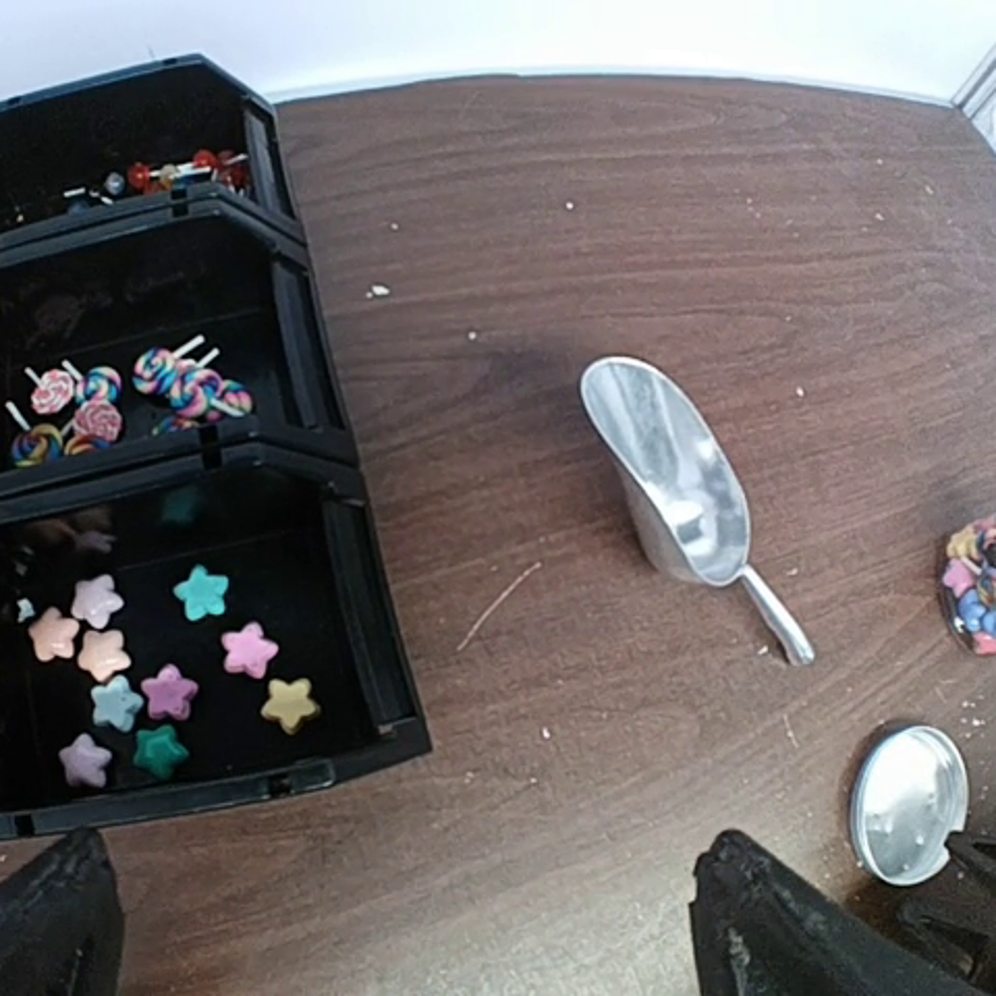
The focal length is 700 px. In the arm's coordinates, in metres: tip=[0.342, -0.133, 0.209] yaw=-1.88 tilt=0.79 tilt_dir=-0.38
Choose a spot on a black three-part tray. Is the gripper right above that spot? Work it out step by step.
Black three-part tray: pixel (341, 447)
Where the gripper would land: (375, 809)
Offset right in the image ≈ -0.017 m
Offset up in the image ≈ 0.145 m
Image right, in the arm's axes = (cos(yaw), sin(yaw)) = (cos(-1.88), sin(-1.88)) = (-0.304, -0.953)
Image up, in the arm's axes = (-sin(yaw), cos(yaw)) = (0.953, -0.304)
Move = offset right × image right + offset up × image up = -0.017 × (-0.304, -0.953) + 0.145 × (0.953, -0.304) = (0.143, -0.028) m
Goal = tip + move = (0.342, -0.133) + (0.143, -0.028) = (0.485, -0.161) m
Distance to move = √(0.143² + (-0.028)²) = 0.146 m
Lined up (within 0.02 m)? 0.146 ≥ 0.02, so no
